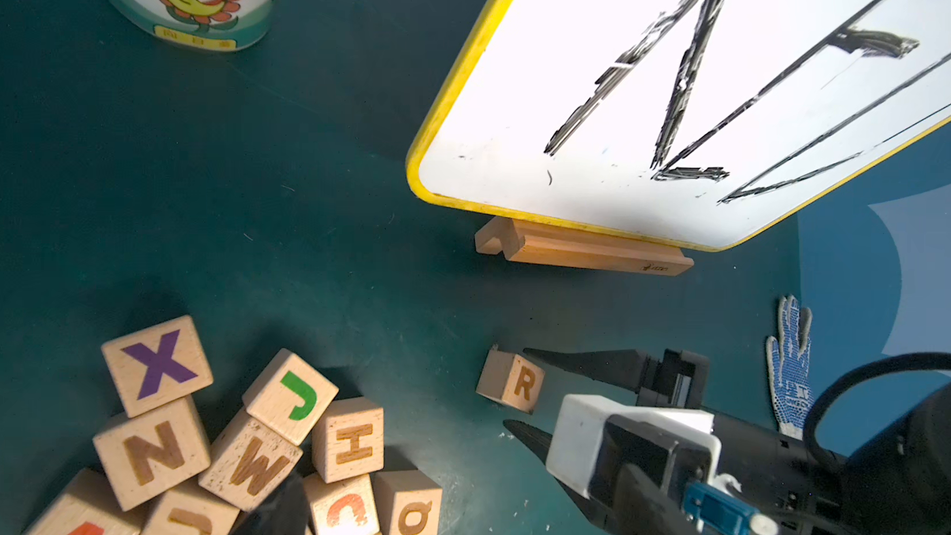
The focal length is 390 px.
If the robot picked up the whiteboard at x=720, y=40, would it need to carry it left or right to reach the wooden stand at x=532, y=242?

left

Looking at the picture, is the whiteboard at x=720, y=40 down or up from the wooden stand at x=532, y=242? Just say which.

up

